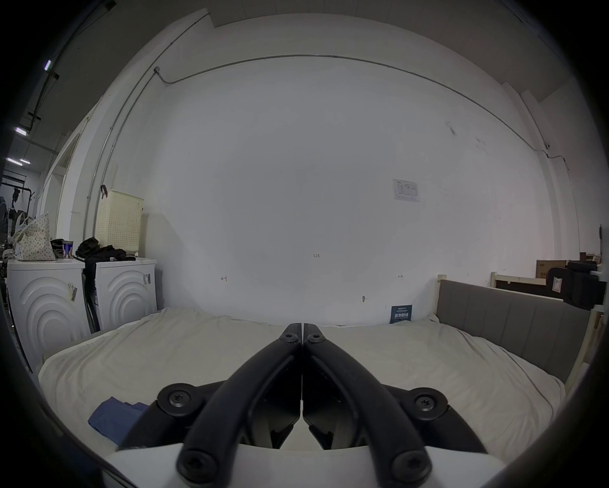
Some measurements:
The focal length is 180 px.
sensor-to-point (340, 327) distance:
108.2 cm
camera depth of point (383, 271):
116.7 cm
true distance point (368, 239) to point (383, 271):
24.9 cm
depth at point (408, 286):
115.4 cm
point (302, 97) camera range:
124.6 cm
